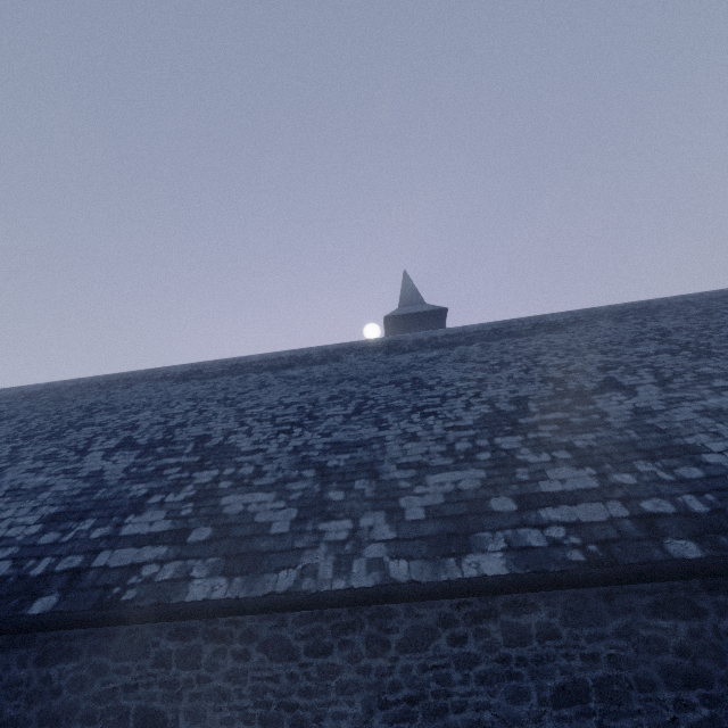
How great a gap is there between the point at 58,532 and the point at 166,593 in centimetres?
285

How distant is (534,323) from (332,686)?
11.0m

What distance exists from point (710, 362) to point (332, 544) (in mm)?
8750

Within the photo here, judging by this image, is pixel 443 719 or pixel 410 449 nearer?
pixel 443 719

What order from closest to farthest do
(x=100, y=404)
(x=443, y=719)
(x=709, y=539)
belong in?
(x=443, y=719), (x=709, y=539), (x=100, y=404)

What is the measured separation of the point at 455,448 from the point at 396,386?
318 cm

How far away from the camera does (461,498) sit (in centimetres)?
534

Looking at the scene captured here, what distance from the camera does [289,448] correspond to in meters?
7.36

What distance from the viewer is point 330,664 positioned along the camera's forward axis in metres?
4.21

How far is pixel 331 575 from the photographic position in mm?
4512

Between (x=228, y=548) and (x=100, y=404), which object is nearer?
(x=228, y=548)

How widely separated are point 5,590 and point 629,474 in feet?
29.4

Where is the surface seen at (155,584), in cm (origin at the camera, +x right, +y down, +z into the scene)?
(-274, 289, 479)

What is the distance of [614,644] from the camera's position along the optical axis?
3.97 metres

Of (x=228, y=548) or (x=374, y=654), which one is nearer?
(x=374, y=654)

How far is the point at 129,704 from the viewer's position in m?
4.31

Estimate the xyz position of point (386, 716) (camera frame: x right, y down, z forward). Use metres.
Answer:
(0.24, 3.86, 4.00)

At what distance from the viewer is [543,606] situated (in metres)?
4.16

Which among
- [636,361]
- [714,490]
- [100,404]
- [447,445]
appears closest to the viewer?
[714,490]

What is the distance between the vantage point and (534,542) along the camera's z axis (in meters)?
4.52

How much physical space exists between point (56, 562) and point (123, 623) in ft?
6.21

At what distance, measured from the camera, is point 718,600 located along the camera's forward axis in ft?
13.1

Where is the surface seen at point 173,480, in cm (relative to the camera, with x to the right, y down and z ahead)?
(-359, 220, 686)
